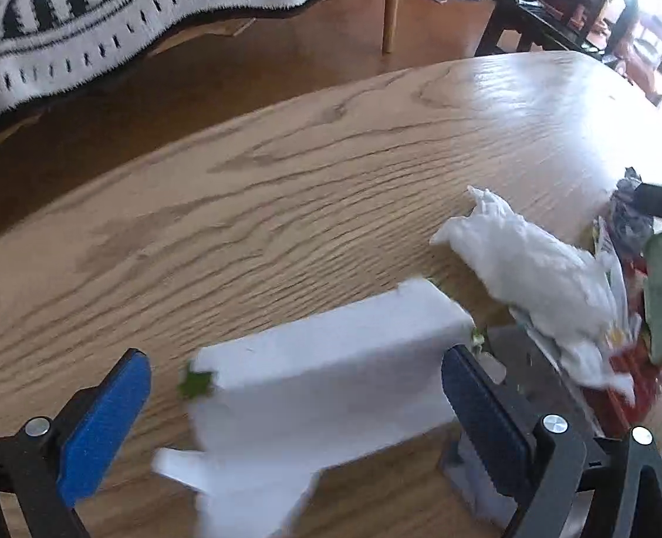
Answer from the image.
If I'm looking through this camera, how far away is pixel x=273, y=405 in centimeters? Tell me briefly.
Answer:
Around 11.5 centimeters.
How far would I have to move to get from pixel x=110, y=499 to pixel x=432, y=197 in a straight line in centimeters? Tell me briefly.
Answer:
About 22.4 centimeters.
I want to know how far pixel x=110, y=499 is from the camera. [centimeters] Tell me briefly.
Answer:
The camera is 11.2 centimeters from pixel x=110, y=499.
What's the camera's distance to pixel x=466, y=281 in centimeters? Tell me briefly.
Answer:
Around 17.4 centimeters.
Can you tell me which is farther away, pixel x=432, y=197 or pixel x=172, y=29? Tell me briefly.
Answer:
That would be pixel x=172, y=29.
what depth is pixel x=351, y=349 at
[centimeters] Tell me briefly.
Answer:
It's roughly 12.0 centimeters from the lens.
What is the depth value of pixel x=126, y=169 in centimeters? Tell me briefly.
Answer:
18.9 centimeters, roughly.
